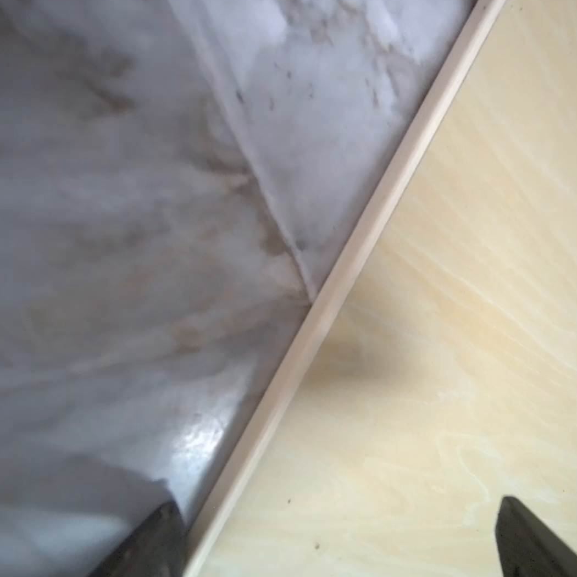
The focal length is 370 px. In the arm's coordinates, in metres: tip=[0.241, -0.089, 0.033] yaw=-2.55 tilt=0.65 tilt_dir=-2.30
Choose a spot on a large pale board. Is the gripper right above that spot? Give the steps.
Large pale board: at (495, 376)
Going straight down, the gripper lands at: (302, 466)
Gap right in the image ≈ 0.098 m
Gap up in the image ≈ -0.003 m
Image right, in the arm's axes = (cos(yaw), sin(yaw)) = (cos(-2.55), sin(-2.55)) = (-0.830, -0.558)
Image up, in the arm's axes = (-sin(yaw), cos(yaw)) = (0.558, -0.830)
Move = gap right · image right + gap up · image up = 0.098 · (-0.830, -0.558) + (-0.003) · (0.558, -0.830) = (-0.083, -0.052) m
Goal = tip + move = (0.241, -0.089) + (-0.083, -0.052) = (0.158, -0.141) m
Distance to move = √((-0.083)² + (-0.052)²) = 0.098 m
Lined up (within 0.02 m)? 0.098 ≥ 0.02, so no
